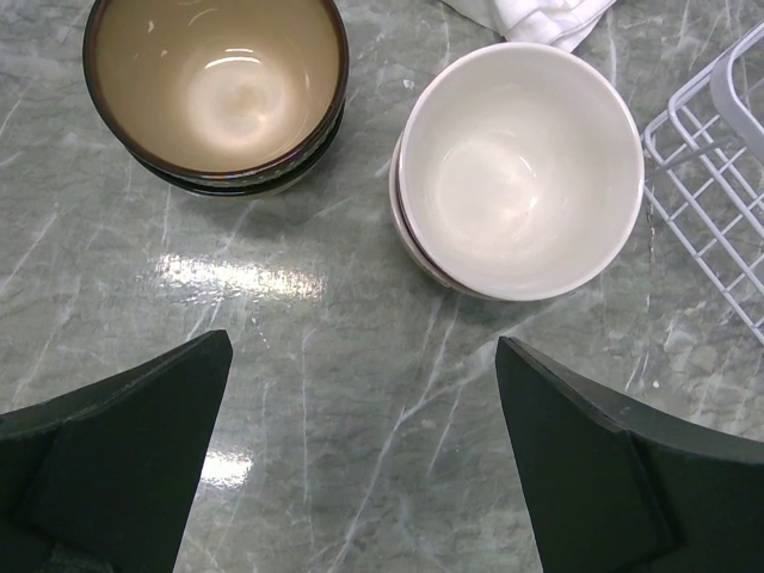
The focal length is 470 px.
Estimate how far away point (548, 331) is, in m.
0.300
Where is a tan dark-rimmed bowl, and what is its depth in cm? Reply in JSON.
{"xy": [221, 92], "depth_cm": 24.8}
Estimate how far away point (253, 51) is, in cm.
24.6
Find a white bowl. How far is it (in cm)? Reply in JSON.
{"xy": [521, 176], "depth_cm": 26.2}
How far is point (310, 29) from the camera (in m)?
0.220
